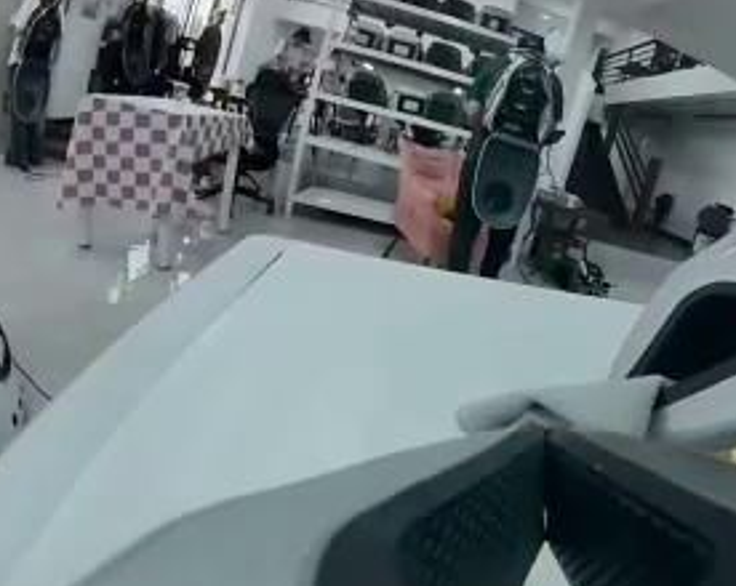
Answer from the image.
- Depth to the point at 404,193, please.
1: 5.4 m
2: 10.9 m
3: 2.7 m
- 3
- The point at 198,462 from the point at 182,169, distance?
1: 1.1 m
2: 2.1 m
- 2
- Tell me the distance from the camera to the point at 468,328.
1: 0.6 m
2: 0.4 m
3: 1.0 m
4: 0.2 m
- 2
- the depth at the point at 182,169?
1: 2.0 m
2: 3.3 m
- 1
